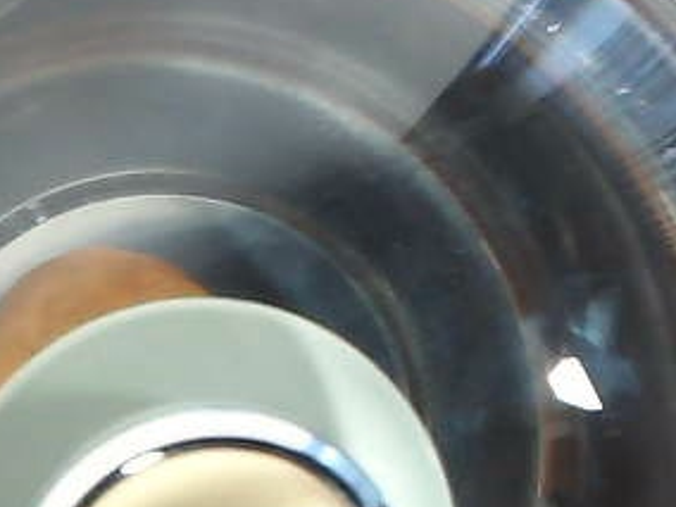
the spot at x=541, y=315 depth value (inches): 10
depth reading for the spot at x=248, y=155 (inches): 11
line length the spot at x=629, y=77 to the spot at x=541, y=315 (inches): 3
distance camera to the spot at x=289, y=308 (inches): 11
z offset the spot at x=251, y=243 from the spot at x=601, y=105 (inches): 3
